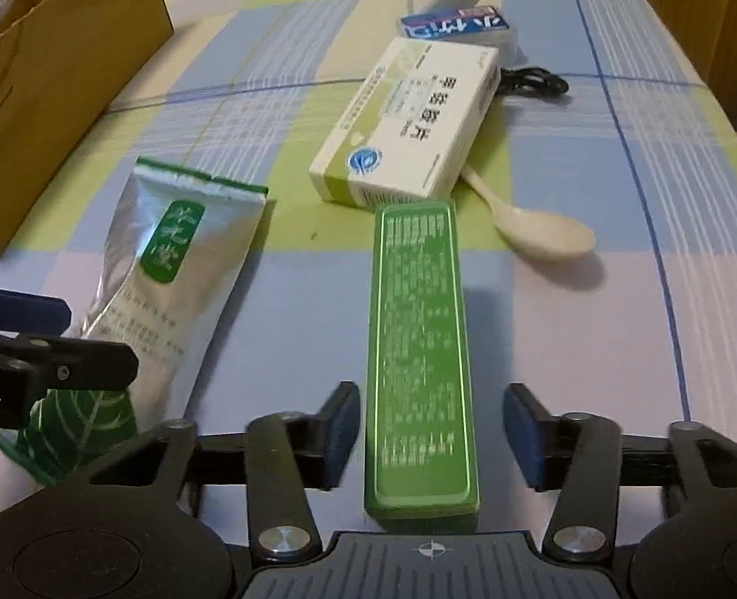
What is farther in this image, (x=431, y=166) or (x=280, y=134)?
(x=280, y=134)

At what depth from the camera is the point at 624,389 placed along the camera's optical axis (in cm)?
18.7

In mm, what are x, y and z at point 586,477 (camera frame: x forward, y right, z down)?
(70, 33, 29)

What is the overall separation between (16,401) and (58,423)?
0.06 metres

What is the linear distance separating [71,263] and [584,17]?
46.1 cm

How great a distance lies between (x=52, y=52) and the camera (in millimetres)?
325

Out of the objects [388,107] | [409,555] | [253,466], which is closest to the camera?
[409,555]

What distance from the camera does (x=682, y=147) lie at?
263 millimetres

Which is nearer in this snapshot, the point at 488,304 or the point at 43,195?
the point at 488,304

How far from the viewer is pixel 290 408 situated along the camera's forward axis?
0.695 feet

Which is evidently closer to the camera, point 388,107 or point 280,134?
point 388,107

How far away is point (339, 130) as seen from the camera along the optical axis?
0.27 metres

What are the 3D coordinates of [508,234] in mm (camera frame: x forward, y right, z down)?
(237, 68, -31)

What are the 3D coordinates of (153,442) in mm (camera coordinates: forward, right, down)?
(85, -40, 27)

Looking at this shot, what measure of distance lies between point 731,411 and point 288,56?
41.4cm

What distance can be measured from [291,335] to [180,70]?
33.7 cm

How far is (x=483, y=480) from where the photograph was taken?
0.18 meters

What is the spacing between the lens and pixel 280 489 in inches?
2.86

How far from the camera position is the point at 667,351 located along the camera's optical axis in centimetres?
19.2

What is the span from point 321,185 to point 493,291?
111mm

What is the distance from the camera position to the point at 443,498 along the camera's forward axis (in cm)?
10.4

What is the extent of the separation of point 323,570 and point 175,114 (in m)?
0.40

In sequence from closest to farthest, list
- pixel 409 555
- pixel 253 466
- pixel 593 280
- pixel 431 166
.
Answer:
pixel 409 555 < pixel 253 466 < pixel 593 280 < pixel 431 166
